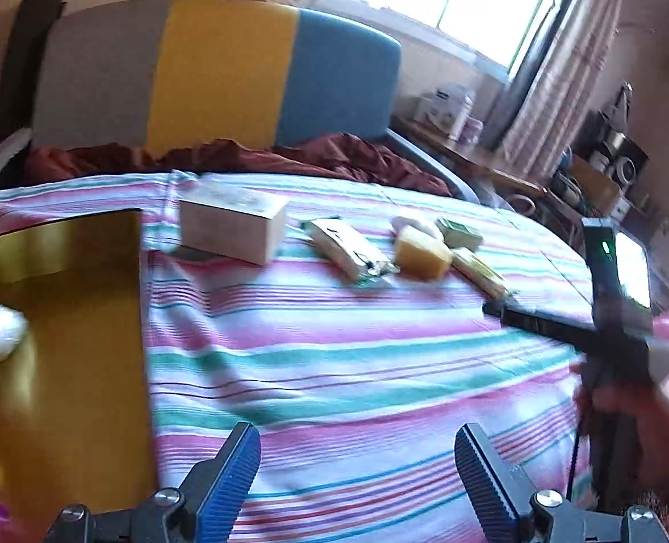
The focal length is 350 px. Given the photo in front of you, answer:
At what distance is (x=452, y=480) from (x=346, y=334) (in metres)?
0.14

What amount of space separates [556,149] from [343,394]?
1.91 metres

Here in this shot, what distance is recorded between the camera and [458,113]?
1263mm

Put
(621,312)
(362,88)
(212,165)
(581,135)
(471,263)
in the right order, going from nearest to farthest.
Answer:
(621,312), (471,263), (212,165), (362,88), (581,135)

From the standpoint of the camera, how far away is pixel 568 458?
0.22 metres

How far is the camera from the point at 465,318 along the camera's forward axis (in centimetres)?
35.0

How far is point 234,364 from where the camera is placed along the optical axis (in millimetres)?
221

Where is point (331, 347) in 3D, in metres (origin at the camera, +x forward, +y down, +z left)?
(0.260, 0.057, 0.002)

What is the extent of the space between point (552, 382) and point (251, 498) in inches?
12.34

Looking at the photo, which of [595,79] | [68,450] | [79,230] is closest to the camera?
[68,450]

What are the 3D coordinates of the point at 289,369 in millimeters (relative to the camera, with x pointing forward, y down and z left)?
(231, 66, 31)

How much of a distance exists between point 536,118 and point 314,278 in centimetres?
173.0

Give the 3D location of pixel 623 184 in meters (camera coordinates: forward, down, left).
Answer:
(1.799, -0.737, -2.003)

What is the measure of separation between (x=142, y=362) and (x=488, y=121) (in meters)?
1.91

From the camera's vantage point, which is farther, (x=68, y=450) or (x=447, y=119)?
(x=447, y=119)

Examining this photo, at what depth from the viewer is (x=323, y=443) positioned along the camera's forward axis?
7.48 inches

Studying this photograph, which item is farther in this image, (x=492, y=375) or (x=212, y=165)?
(x=212, y=165)

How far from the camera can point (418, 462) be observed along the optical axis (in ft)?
0.63

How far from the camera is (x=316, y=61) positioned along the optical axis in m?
0.92

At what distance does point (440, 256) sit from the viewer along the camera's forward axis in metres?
0.38

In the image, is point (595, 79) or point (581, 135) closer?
point (595, 79)

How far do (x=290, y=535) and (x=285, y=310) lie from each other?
0.17 m

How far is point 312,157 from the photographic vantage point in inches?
27.05
